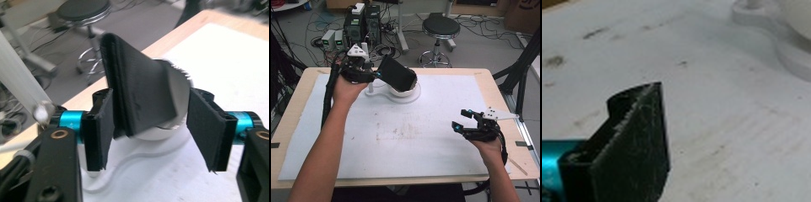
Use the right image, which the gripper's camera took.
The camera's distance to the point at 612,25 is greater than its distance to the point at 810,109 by 24.8cm.
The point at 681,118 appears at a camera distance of 34.4cm.
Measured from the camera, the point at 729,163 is 28.2cm away.
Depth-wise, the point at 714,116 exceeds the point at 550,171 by 24.6cm.
